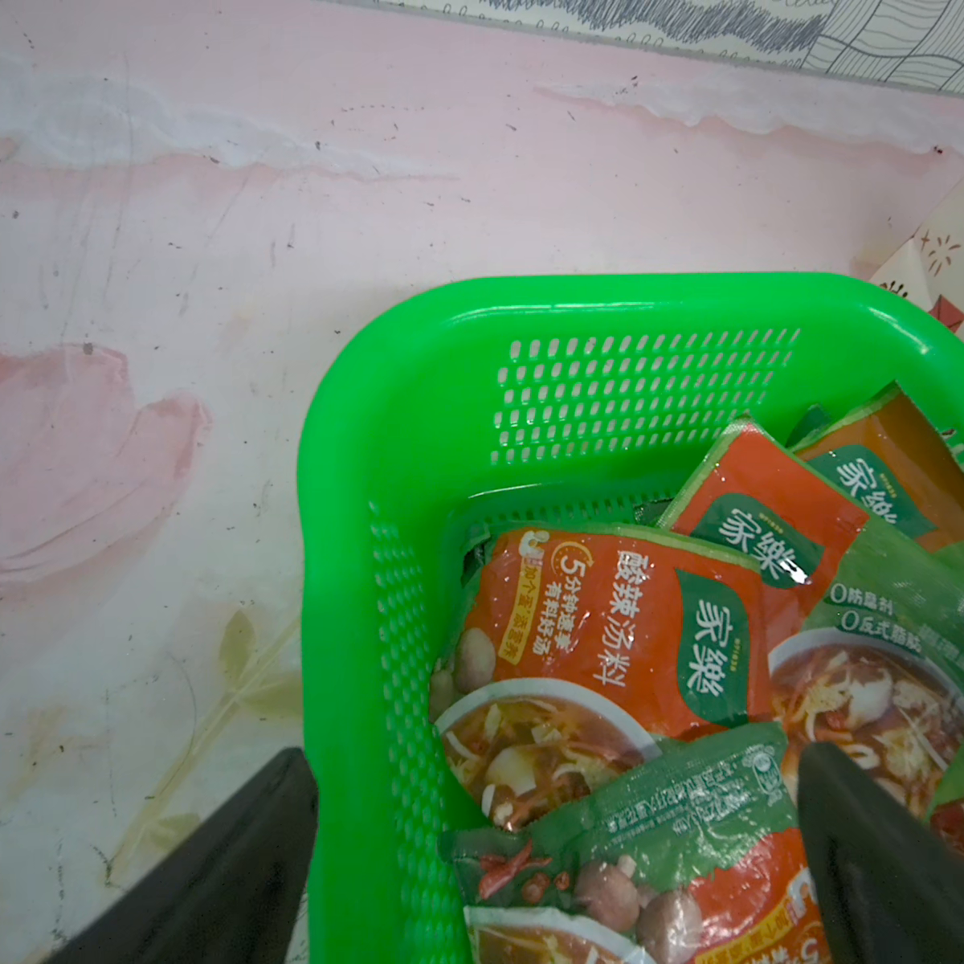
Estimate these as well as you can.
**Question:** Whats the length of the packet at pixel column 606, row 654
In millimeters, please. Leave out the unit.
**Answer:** 123

